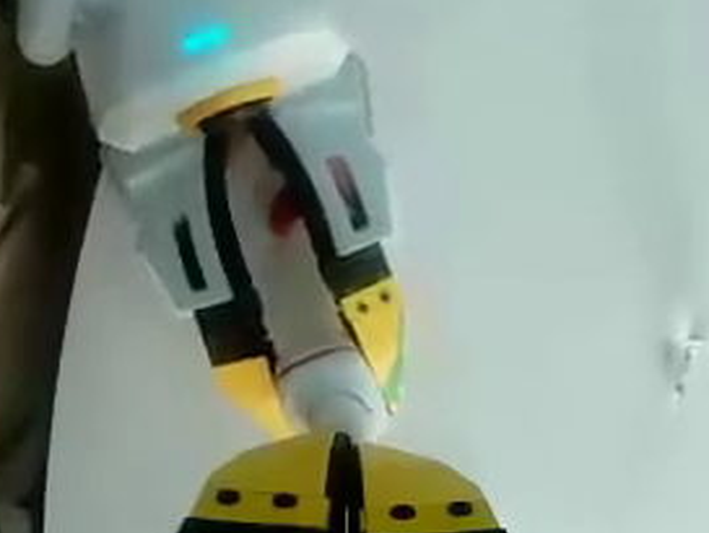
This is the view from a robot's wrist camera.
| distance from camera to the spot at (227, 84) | 4.6 in. |
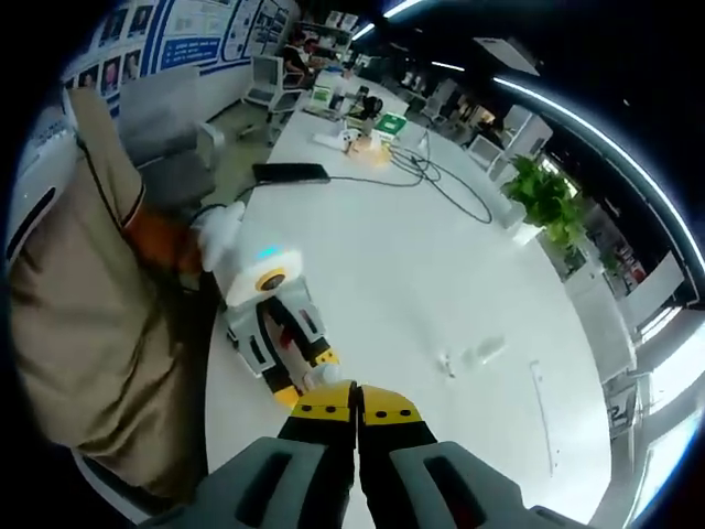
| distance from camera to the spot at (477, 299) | 17.2 in. |
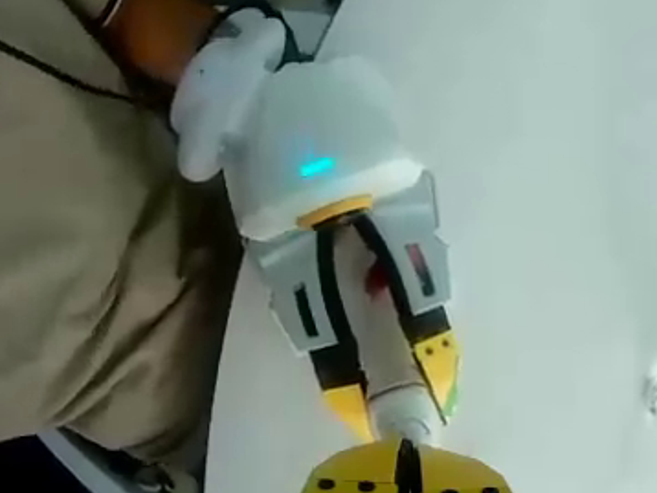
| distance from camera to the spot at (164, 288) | 10.2 in. |
